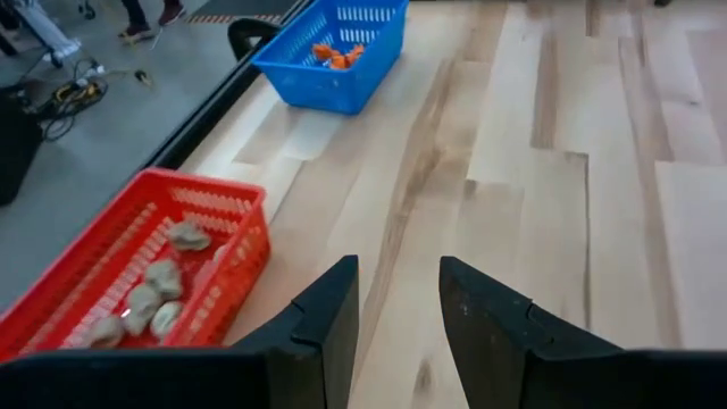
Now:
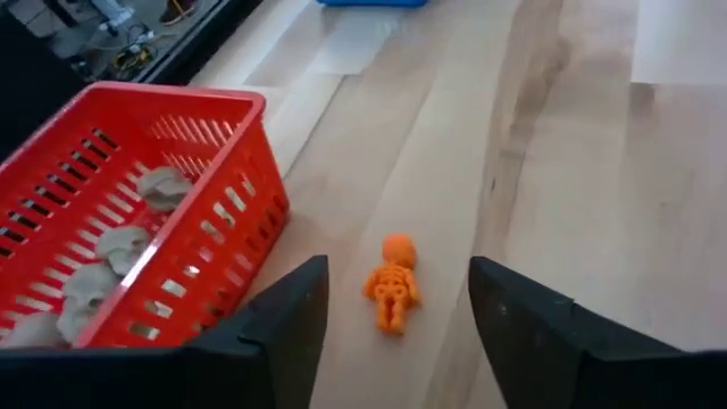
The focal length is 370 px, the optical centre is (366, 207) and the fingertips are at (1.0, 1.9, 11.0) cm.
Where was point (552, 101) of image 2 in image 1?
[426, 188]
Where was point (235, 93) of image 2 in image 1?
[248, 186]
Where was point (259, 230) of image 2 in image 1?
[254, 263]
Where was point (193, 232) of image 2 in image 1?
[227, 265]
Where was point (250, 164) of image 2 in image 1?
[255, 225]
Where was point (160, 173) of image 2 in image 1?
[183, 226]
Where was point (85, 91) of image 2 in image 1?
[139, 174]
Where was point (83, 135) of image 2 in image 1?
[136, 203]
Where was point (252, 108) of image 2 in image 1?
[258, 195]
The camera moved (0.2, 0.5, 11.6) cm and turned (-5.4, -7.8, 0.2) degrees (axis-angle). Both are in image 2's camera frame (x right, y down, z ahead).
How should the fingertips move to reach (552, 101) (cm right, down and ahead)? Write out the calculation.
Same point in image 1: (426, 188)
Lens distortion: small
Without the rotation = (426, 188) rotated by (5.4, 7.8, -0.2) degrees = (480, 151)
Parallax in x = 480 - 552 = -72 px
Pixels from centre = 480 - 366 = 114 px
Depth = (focal length · move right - pixels from centre · move ahead) / parallax = (370 · 0.2 - 114 · 11.6) / (-72) = (74 - 1322.4) / (-72) = -1248.4 / (-72) = 17.3 cm
Right of the camera = (x - centre x) · depth / focal length = (552 - 366) · 17.3 / 370 = 8.7 cm
Down from the camera = (y - centre y) · depth / focal length = (101 - 207) · 17.3 / 370 = -5.0 cm
Offset = (right, down, depth) - fingertips = (8.7, -5.0, 17.3) - (1.0, 1.9, 11.0) = (7.7, -6.9, 6.3) cm
Between the fingers? no
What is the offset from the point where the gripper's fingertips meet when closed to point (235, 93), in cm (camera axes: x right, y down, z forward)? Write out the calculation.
Same point in image 1: (248, 186)
Lens distortion: small
Without the rotation = (248, 186) rotated by (5.4, 7.8, -0.2) degrees = (301, 152)
Parallax in x = 301 - 235 = 66 px
Pixels from centre = 301 - 366 = -65 px
Depth = (focal length · move right - pixels from centre · move ahead) / parallax = (370 · 0.2 - (-65) · 11.6) / 66 = (74 - (-754)) / 66 = 828 / 66 = 12.5 cm
Right of the camera = (x - centre x) · depth / focal length = (235 - 366) · 12.5 / 370 = -4.4 cm
Down from the camera = (y - centre y) · depth / focal length = (93 - 207) · 12.5 / 370 = -3.9 cm
Offset = (right, down, depth) - fingertips = (-4.4, -3.9, 12.5) - (1.0, 1.9, 11.0) = (-5.4, -5.8, 1.5) cm
Between the fingers? no
